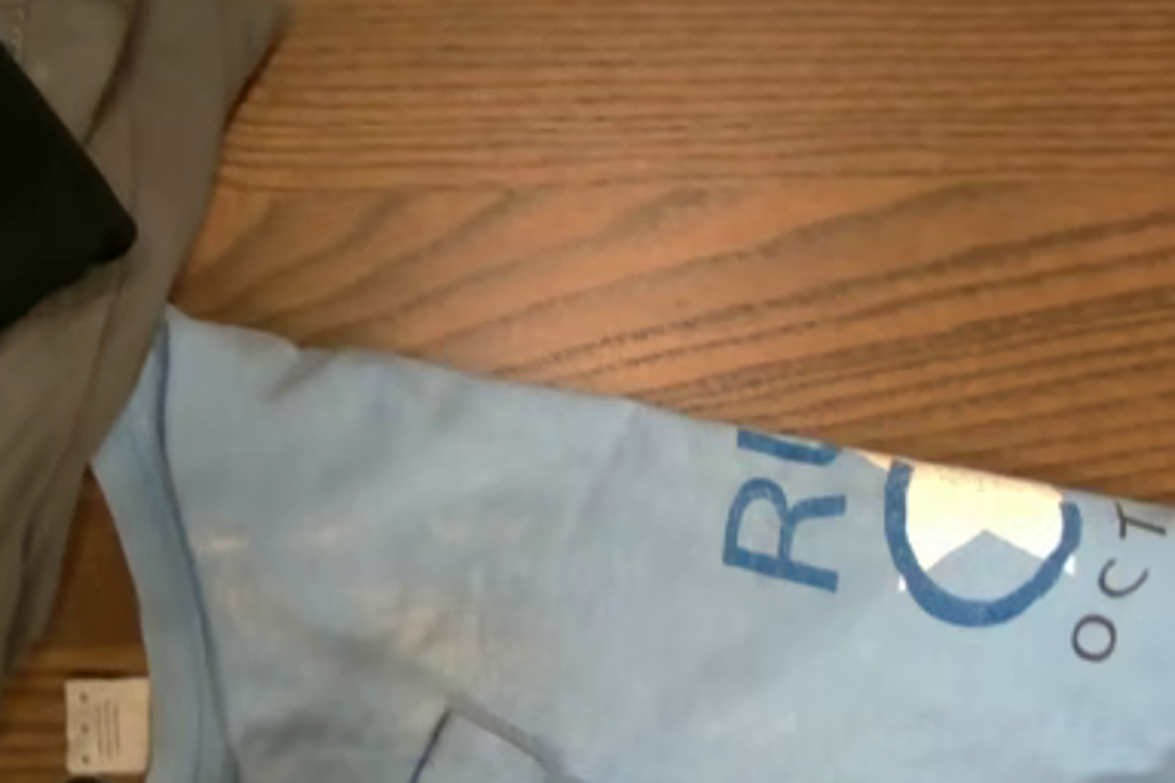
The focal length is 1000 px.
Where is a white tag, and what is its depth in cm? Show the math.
Location: (108, 720)
Opposite edges: (68, 727), (148, 727)
Apparent span = 148 - 68 = 80 px
Real span: about 2.2 cm
Distance = focal length * real span / apparent span = 1000 * 2.2 / 80 = 27.5 cm
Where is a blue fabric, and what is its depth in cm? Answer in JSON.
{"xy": [549, 619], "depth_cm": 28.2}
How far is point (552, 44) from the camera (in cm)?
27.7
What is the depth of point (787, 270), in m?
0.28
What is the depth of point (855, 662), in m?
0.29
